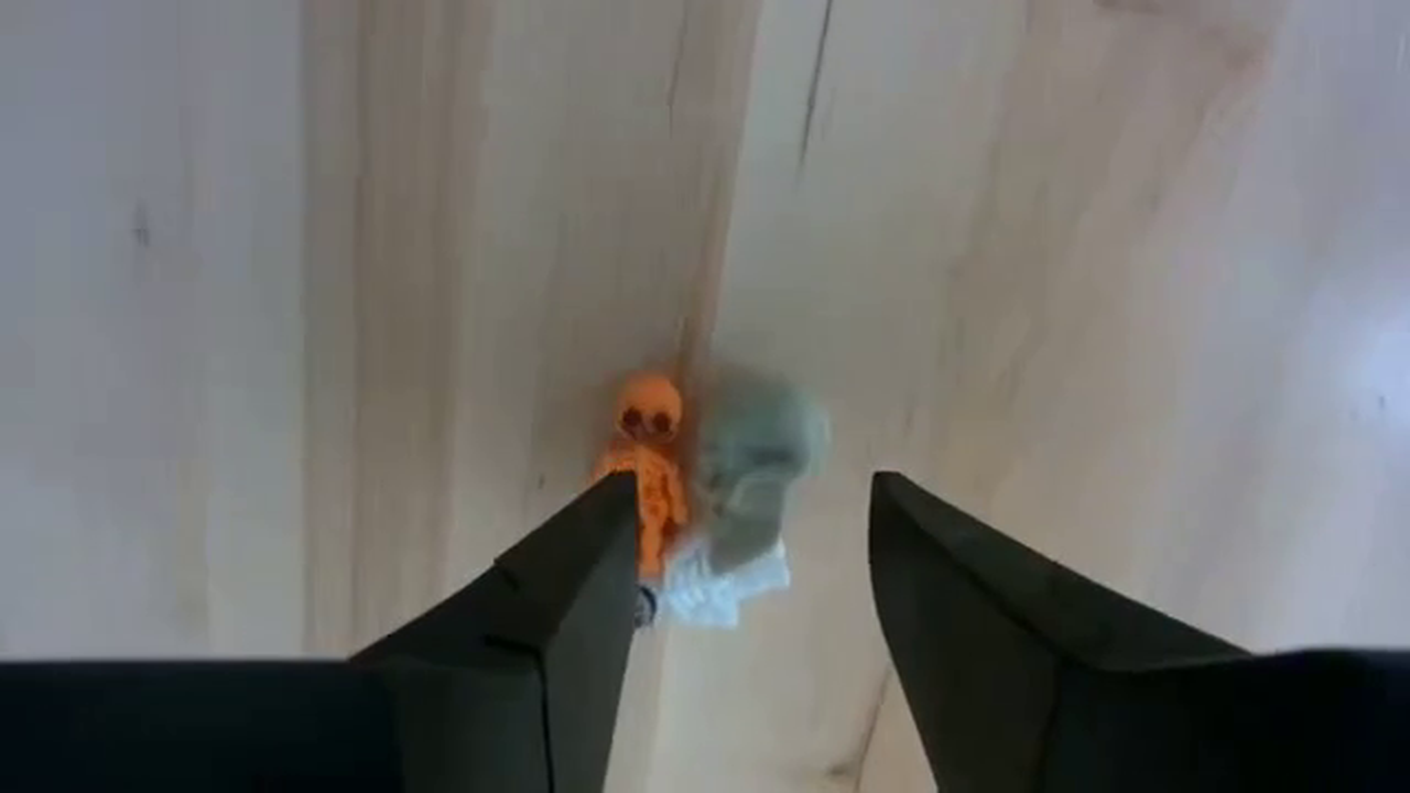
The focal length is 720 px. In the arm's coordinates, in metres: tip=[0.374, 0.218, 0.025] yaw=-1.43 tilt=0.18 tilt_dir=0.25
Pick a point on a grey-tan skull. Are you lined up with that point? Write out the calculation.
Grey-tan skull: pixel (750, 452)
Spot straight below the gripper: (765, 494)
Gap right in the image ≈ -0.003 m
Gap up in the image ≈ 0.007 m
Image right, in the arm's axes = (cos(yaw), sin(yaw)) = (cos(-1.43), sin(-1.43)) = (0.140, -0.990)
Image up, in the arm's axes = (-sin(yaw), cos(yaw)) = (0.990, 0.140)
Move = gap right × image right + gap up × image up = -0.003 × (0.140, -0.990) + 0.007 × (0.990, 0.140) = (0.007, 0.004) m
Target = tip + move = (0.374, 0.218) + (0.007, 0.004) = (0.381, 0.222) m
Distance to move = √(0.007² + 0.004²) = 0.008 m
Lined up (within 0.02 m)? 0.008 < 0.02, so yes
